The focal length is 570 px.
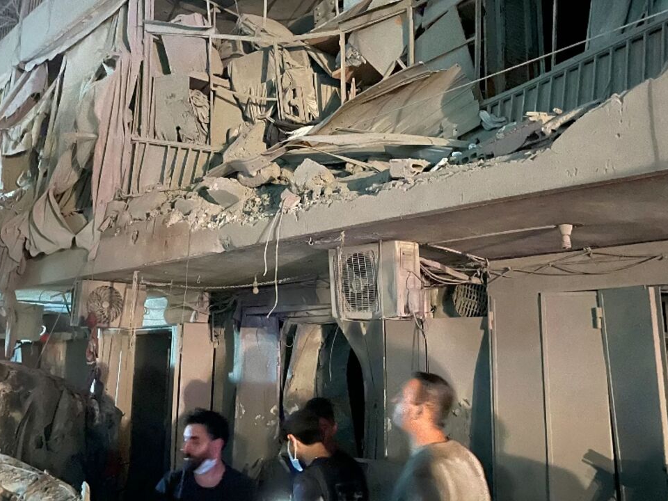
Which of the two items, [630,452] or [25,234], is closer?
[630,452]

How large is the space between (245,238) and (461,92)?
2908mm

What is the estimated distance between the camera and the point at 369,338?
21.3 feet

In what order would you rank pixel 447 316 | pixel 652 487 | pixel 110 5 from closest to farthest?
1. pixel 652 487
2. pixel 447 316
3. pixel 110 5

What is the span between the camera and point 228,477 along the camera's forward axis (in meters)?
4.58

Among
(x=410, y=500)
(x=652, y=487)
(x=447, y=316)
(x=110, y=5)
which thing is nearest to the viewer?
(x=410, y=500)

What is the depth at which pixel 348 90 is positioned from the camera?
8.03 meters

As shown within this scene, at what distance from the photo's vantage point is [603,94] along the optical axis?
5.06 m

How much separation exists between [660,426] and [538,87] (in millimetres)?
3313

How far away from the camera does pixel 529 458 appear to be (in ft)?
16.5

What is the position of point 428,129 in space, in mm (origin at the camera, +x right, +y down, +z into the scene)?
(1017, -1312, 6176)

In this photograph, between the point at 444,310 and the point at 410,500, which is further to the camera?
the point at 444,310

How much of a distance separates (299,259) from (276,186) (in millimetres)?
770

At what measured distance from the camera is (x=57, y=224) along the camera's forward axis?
675 cm

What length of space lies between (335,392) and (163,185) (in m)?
3.56

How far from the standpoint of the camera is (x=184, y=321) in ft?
26.5

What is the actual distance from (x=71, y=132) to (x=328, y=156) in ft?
11.7

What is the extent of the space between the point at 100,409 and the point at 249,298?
7.75 ft

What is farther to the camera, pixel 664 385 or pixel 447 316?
pixel 447 316

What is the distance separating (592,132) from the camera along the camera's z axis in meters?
3.13

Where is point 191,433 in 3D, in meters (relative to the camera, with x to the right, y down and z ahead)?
(-1.17, 1.50, 4.67)

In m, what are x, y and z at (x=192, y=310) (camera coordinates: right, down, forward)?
(-2.01, 0.85, 8.08)

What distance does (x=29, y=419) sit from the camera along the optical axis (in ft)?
20.6
